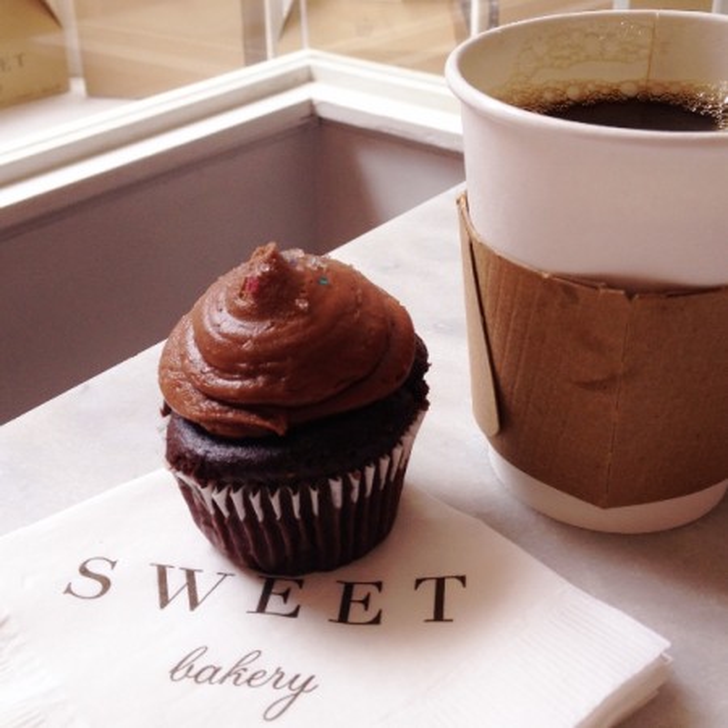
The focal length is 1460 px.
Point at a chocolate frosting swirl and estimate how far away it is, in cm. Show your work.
Position in the image: (285, 347)
Endpoints: (159, 376), (408, 317)
Span in the image = √((408 − 159)² + (376 − 317)²) = 256 px
Physical span ≈ 5.9 cm
Depth = focal length × physical span / span in the image = 1460 × 5.9 / 256 = 33.6 cm
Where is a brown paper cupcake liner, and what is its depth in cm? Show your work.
Position in the image: (303, 515)
Endpoints: (203, 531), (397, 499)
Span in the image = √((397 − 203)² + (531 − 499)²) = 197 px
Physical span ≈ 4.6 cm
Depth = focal length × physical span / span in the image = 1460 × 4.6 / 197 = 34.1 cm
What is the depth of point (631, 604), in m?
0.344
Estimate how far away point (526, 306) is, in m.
0.344
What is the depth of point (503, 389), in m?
0.363
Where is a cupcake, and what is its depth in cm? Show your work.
Position in the image: (292, 411)
Endpoints: (288, 573), (298, 253)
Span in the image = √((298 − 288)² + (573 − 253)²) = 320 px
Physical span ≈ 7.4 cm
Depth = focal length × physical span / span in the image = 1460 × 7.4 / 320 = 33.8 cm
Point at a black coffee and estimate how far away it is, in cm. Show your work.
Position in the image: (643, 115)
Endpoints: (541, 112), (722, 118)
Span in the image = √((722 − 541)² + (118 − 112)²) = 181 px
Physical span ≈ 4.5 cm
Depth = focal length × physical span / span in the image = 1460 × 4.5 / 181 = 36.3 cm
